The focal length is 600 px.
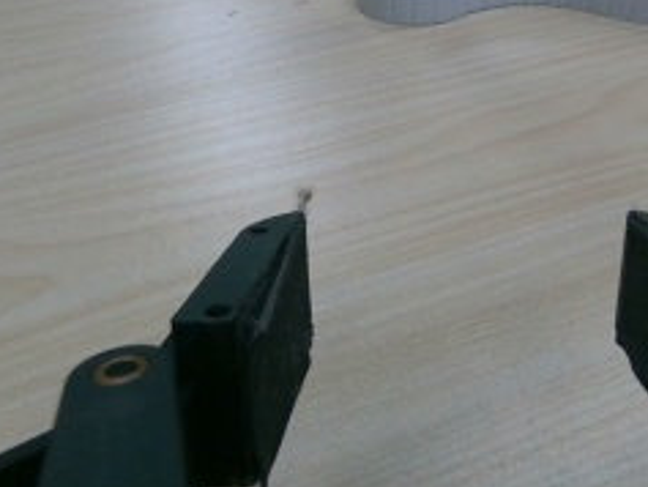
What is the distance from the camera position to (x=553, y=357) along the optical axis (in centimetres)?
13.7

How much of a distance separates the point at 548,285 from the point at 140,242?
11.6 centimetres

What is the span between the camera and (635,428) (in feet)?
0.402

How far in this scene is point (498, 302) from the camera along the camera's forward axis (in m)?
0.150

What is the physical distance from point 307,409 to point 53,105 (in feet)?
0.556

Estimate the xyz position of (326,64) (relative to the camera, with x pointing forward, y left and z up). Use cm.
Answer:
(24.6, -0.2, 7.4)

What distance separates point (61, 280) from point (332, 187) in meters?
0.079

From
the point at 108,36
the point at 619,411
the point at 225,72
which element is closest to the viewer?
the point at 619,411

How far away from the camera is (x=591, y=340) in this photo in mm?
139

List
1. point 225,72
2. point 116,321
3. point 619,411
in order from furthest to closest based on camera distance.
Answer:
point 225,72
point 116,321
point 619,411

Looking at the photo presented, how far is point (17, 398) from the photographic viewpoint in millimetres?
149

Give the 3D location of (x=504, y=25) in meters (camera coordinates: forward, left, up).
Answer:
(0.259, -0.083, 0.100)

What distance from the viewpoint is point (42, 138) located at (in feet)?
0.739

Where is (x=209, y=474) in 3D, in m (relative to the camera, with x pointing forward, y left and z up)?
(0.077, 0.014, -0.028)

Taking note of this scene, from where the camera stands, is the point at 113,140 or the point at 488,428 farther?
the point at 113,140

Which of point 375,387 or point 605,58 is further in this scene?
point 605,58

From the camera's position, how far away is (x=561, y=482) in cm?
11.7

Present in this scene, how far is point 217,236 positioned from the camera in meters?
0.179

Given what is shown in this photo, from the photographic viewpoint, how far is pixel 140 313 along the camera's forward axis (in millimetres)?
161

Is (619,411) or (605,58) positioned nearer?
(619,411)

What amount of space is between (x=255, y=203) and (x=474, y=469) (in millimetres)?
102

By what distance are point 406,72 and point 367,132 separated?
4.4cm

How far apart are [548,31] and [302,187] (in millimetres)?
146
